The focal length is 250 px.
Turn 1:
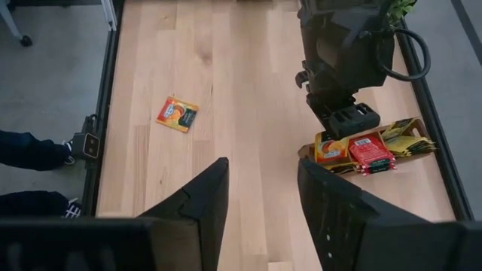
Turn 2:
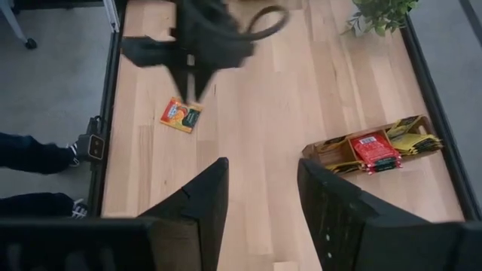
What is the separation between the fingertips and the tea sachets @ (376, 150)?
The gap from the gripper tips to the tea sachets @ (376, 150) is around 43.1 centimetres.
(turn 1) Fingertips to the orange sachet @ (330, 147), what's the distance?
The orange sachet @ (330, 147) is located 38.7 centimetres from the end effector's fingertips.
